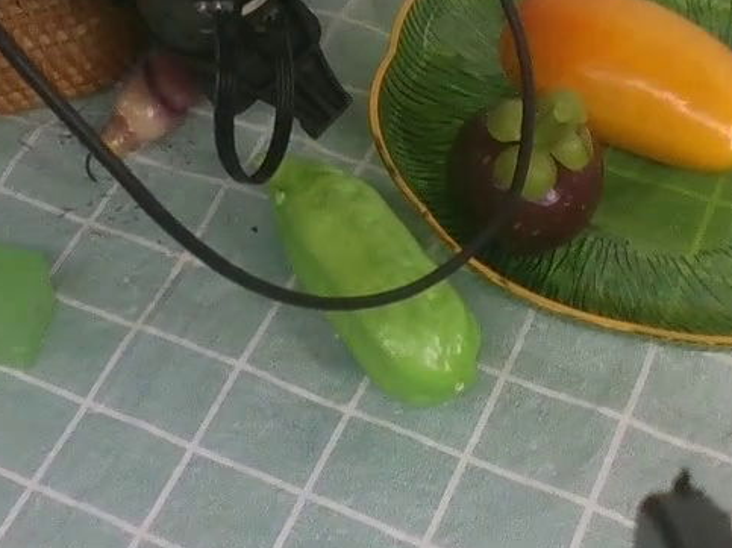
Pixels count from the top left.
Query: What is the depth value of the spot at pixel (x=714, y=438)? Use inches. Roughly is fine. Spell it out.
Result: twenty-one inches
Query: Estimate the camera's range to the spot at pixel (x=12, y=183). Use inches. Roughly is fine. Spell it out.
Result: twenty-four inches
Query: What distance separates the spot at pixel (x=31, y=141) from the camera? Use inches. Roughly is fine. Spell it out.
Result: twenty-five inches
Query: what depth is the spot at pixel (x=97, y=362) at
Use inches. Roughly is fine. Spell it out.
Result: twenty-two inches
Query: How far from the spot at pixel (x=97, y=362) is the spot at pixel (x=714, y=438)? Use inches. Roughly is fine. Spell it out.
Result: nine inches
